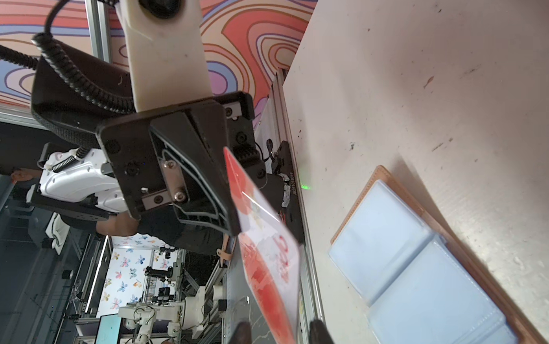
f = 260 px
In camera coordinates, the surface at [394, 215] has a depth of 8 inches.
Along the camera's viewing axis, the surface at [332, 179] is 14 inches out.
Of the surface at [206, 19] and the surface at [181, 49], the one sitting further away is the surface at [206, 19].
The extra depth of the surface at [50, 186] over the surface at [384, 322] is 5 inches.
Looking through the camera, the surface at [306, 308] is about 14 inches away.
